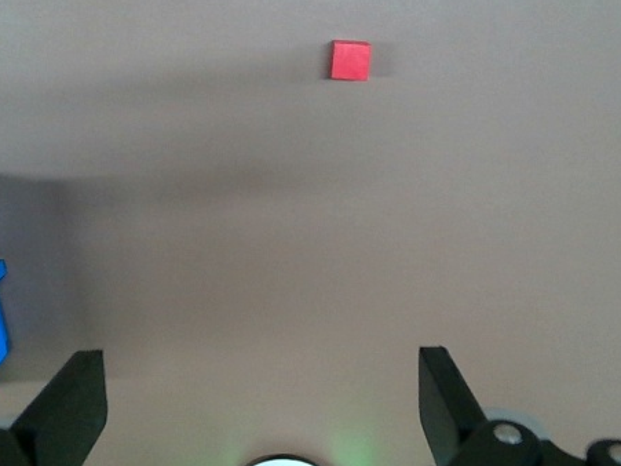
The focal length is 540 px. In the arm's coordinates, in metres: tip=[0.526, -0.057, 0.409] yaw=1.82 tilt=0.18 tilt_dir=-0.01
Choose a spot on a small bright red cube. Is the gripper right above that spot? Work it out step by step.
Small bright red cube: at (351, 55)
Spot straight below the gripper: (300, 107)
Gap right in the image ≈ 0.051 m
Gap up in the image ≈ 0.056 m
Image right, in the arm's axes = (cos(yaw), sin(yaw)) = (cos(1.82), sin(1.82)) = (-0.247, 0.969)
Image up, in the arm's axes = (-sin(yaw), cos(yaw)) = (-0.969, -0.247)
Move = gap right · image right + gap up · image up = 0.051 · (-0.247, 0.969) + 0.056 · (-0.969, -0.247) = (-0.067, 0.036) m
Target = tip + move = (0.526, -0.057) + (-0.067, 0.036) = (0.459, -0.021) m
Distance to move = √((-0.067)² + 0.036²) = 0.076 m
Lined up (within 0.02 m)? 0.076 ≥ 0.02, so no
